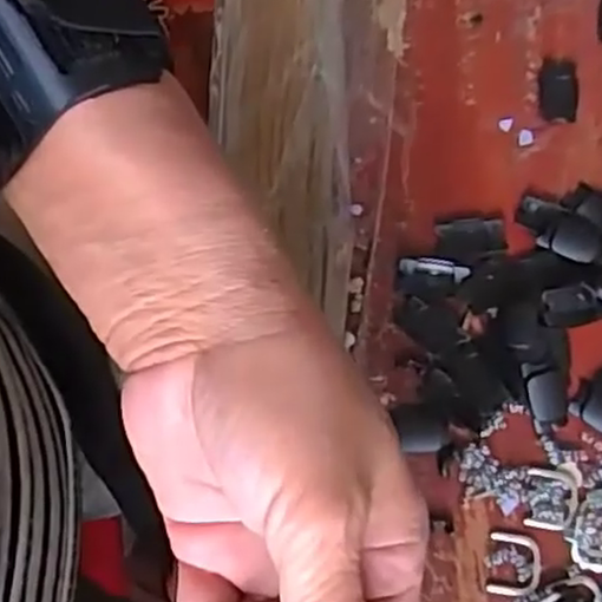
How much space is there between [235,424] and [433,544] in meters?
0.118

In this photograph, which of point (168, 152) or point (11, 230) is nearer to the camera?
point (168, 152)

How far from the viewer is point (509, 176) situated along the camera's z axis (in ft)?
0.961

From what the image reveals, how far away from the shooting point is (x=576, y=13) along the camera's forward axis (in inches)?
12.01

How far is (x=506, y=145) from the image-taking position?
29.7 centimetres

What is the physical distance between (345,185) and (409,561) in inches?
5.34

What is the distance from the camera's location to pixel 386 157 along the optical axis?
294 millimetres

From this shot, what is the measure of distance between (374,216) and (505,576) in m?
0.127

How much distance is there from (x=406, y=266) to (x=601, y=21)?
0.405ft

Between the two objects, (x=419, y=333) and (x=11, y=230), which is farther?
(x=11, y=230)

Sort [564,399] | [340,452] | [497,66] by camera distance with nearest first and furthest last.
1. [340,452]
2. [564,399]
3. [497,66]

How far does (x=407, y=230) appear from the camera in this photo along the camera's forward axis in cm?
28.9

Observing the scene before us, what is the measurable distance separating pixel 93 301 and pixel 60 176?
3.2 centimetres

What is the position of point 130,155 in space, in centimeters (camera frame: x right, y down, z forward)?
(-4.2, -3.6, 19.7)

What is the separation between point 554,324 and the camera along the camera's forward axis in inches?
10.91

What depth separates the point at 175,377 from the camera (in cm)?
19.5

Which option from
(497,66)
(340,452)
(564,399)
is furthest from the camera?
(497,66)

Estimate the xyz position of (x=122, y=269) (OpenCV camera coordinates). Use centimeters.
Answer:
(-4.4, -0.8, 19.8)

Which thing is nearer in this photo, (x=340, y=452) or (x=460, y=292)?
(x=340, y=452)

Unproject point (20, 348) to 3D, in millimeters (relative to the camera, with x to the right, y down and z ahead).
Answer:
(-115, 19, 332)

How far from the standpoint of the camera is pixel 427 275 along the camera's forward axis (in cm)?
28.3

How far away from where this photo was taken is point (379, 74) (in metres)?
0.300

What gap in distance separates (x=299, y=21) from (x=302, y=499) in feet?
0.591
